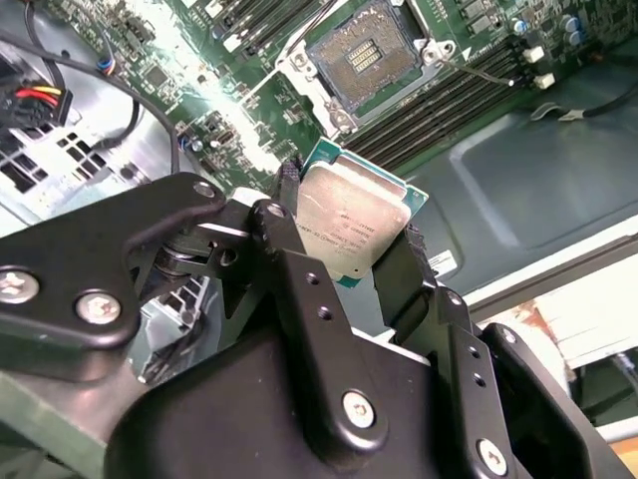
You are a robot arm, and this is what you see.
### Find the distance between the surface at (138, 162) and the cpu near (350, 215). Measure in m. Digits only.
0.241

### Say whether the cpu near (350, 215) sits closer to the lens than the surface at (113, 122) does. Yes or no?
Yes

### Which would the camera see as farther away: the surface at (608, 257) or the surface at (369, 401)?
surface at (608, 257)

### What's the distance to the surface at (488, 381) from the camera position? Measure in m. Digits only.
0.088

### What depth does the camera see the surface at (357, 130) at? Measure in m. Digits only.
0.287

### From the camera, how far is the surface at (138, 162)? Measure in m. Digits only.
0.318

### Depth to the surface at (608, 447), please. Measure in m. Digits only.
0.087

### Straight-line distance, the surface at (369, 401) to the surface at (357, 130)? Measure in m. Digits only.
0.246

